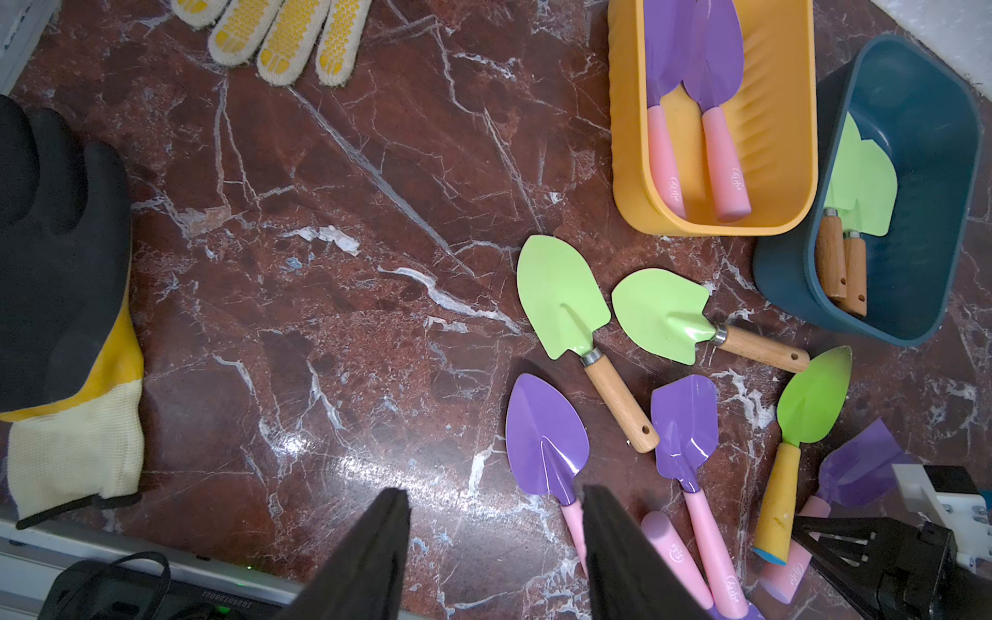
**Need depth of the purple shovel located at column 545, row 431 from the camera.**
11.6 inches.

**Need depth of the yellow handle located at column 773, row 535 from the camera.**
12.3 inches.

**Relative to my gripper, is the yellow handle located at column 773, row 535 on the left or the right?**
Right.

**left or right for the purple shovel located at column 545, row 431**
Right.

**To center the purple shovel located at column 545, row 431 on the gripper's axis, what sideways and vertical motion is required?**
Right: 1.7 inches; down: 5.2 inches.

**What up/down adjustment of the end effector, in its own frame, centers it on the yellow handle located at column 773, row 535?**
Down: 8.8 inches.

